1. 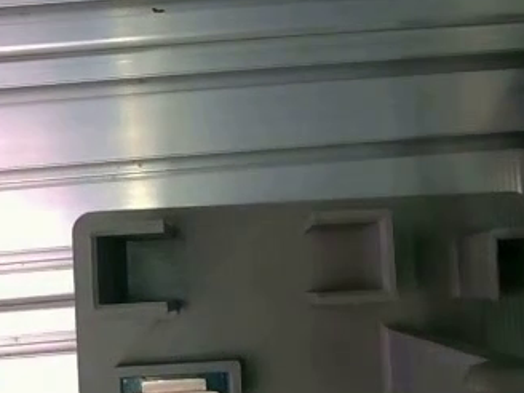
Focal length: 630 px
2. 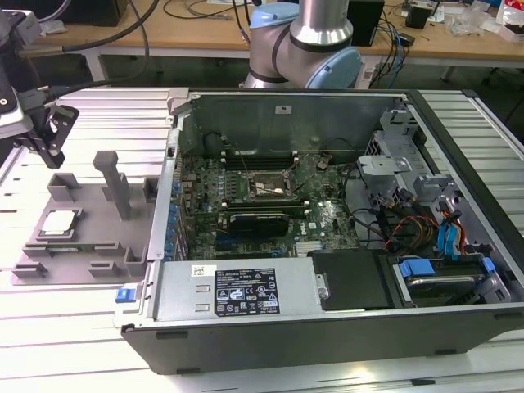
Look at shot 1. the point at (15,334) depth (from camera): 29.3 centimetres
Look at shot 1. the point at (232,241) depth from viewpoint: 29.4 centimetres
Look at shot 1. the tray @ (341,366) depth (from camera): 28.9 centimetres
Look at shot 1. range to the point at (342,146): 30.8 centimetres
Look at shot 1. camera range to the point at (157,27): 31.2 centimetres
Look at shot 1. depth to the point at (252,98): 30.9 centimetres
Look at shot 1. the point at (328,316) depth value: 29.1 centimetres
